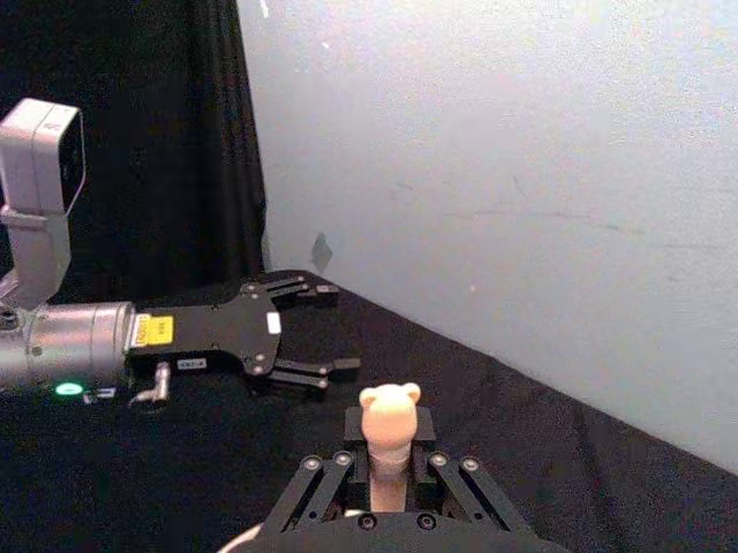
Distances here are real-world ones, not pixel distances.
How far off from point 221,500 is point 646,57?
468 millimetres

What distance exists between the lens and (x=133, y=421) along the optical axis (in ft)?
1.417

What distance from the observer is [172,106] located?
829 mm

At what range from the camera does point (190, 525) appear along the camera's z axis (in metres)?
0.317

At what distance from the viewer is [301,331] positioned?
24.27 inches

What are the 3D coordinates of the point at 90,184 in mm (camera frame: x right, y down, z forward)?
(-480, -160, 784)

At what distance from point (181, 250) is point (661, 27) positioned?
2.706 feet

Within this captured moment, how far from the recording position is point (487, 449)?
38.5 cm

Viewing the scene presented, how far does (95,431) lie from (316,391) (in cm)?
26.2

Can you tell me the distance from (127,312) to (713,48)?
43.8cm

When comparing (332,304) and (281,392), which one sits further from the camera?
(332,304)

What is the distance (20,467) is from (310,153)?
55.9 cm

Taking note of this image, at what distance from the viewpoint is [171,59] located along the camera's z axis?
31.85 inches

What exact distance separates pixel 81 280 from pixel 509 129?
762 millimetres

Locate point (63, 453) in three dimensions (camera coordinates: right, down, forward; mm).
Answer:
(-262, 153, 390)

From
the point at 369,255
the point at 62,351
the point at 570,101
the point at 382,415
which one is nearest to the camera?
the point at 382,415

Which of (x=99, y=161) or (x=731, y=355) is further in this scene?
(x=99, y=161)

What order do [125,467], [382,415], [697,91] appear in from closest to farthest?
[382,415], [697,91], [125,467]

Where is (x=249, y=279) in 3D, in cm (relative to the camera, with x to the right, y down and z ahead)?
(-20.2, 0.5, 78.7)

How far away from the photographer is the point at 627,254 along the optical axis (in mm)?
389

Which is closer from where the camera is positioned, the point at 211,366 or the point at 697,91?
the point at 211,366

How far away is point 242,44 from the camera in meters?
0.843

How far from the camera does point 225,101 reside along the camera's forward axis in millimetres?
844
